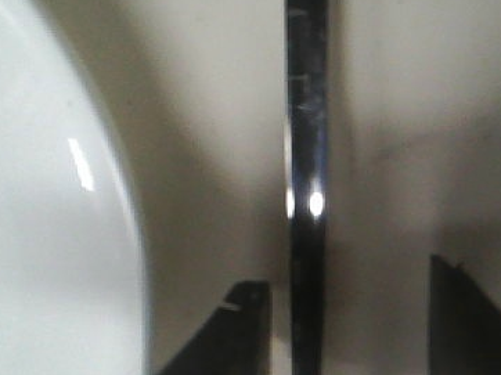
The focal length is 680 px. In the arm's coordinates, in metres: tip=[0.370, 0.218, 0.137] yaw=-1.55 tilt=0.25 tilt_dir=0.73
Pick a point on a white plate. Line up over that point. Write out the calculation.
White plate: at (22, 259)
Spot straight below the gripper: (369, 296)
Error right in the picture ~ -0.066 m
Error up in the picture ~ 0.008 m
Picture right, in the arm's axes = (cos(yaw), sin(yaw)) = (cos(-1.55), sin(-1.55)) = (0.021, -1.000)
Picture up, in the arm's axes = (-sin(yaw), cos(yaw)) = (1.000, 0.021)
Move = error right * picture right + error up * picture up = -0.066 * (0.021, -1.000) + 0.008 * (1.000, 0.021) = (0.007, 0.066) m
Target = tip + move = (0.370, 0.218) + (0.007, 0.066) = (0.377, 0.284) m
Length of the move = sqrt(0.007**2 + 0.066**2) = 0.066 m
Lined up to begin with (within 0.02 m)? 0.066 >= 0.02, so no
